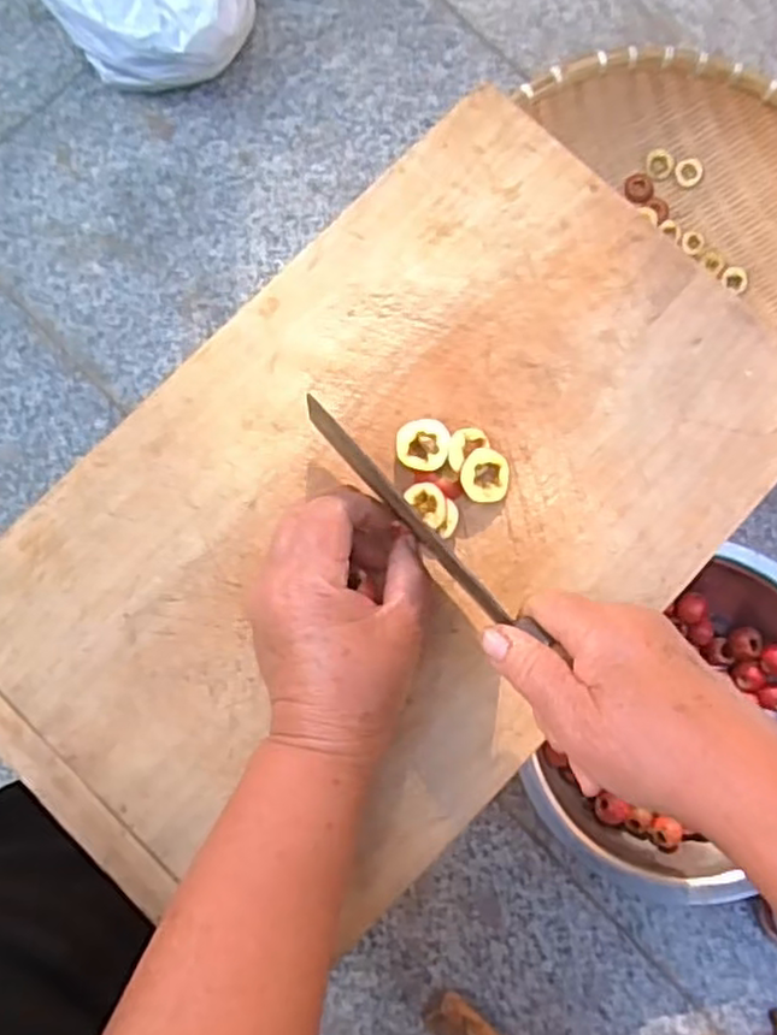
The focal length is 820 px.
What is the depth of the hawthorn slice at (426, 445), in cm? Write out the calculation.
Edges: (395, 445), (449, 445)
Real size ≈ 2.9 cm
Size in pixels = 449 - 395 = 54 px
Depth = focal length × real size / size in pixels = 820 × 2.9 / 54 = 44.0 cm
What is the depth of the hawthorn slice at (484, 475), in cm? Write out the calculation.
Edges: (484, 446), (484, 504)
Real size ≈ 3.1 cm
Size in pixels = 504 - 446 = 58 px
Depth = focal length × real size / size in pixels = 820 × 3.1 / 58 = 43.8 cm
